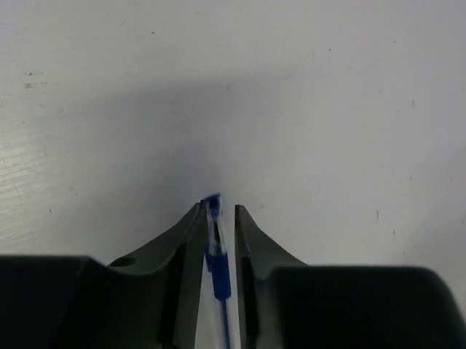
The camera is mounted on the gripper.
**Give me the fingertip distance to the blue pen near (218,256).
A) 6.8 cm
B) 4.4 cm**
B

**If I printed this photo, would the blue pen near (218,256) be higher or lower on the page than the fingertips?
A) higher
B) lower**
B

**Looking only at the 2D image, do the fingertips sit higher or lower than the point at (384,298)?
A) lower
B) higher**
B

